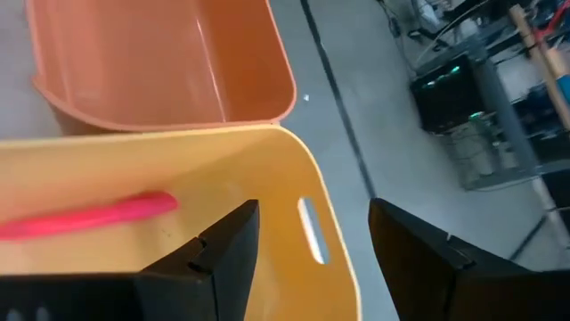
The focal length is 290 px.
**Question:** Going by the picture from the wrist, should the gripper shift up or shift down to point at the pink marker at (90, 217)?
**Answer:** down

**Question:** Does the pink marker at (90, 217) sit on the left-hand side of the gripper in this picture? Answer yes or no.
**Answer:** yes

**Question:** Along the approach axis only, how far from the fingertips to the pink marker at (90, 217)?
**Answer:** 0.048 meters

